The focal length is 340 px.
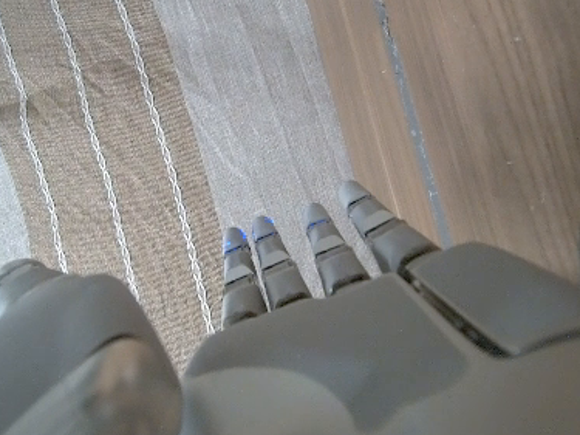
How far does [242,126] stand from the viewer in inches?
21.18

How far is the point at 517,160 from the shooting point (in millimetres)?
176

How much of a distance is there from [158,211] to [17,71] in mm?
340

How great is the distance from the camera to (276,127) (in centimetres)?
54.1

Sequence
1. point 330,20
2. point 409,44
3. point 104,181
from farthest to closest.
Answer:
point 104,181 → point 330,20 → point 409,44

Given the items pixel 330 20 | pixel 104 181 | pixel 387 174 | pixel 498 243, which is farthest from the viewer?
pixel 104 181

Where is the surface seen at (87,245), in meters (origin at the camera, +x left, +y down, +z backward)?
(0.333, 0.042, -0.525)

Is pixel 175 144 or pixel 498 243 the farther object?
pixel 175 144

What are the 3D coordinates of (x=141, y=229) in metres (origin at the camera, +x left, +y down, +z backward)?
(0.241, 0.018, -0.527)

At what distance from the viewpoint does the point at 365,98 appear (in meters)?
0.38

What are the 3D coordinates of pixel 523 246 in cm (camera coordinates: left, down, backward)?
(-11.5, 1.3, -19.0)

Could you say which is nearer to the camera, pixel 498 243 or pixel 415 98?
pixel 498 243

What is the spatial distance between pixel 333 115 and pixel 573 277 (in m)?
0.42

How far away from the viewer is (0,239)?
0.53 meters

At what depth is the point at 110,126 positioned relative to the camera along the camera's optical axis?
0.53 m

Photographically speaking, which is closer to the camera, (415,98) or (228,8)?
(415,98)

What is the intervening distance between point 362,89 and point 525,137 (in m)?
0.24

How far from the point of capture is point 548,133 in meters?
0.15

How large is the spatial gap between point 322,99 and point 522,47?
407 mm

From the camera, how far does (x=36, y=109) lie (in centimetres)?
52.9

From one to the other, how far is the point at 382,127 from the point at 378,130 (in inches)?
0.63

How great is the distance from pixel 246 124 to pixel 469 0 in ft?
1.30

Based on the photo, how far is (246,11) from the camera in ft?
1.79
